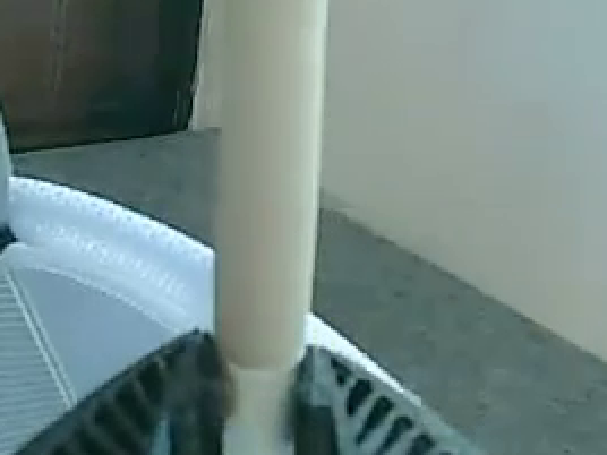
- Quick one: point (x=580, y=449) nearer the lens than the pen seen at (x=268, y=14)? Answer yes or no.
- no
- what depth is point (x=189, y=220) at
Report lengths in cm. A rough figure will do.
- 61 centimeters
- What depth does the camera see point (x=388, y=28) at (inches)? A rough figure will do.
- 23 inches
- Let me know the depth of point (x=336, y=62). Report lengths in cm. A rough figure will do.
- 63 centimeters
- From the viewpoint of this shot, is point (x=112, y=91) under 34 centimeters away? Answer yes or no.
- no
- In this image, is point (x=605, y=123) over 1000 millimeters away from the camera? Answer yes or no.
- no
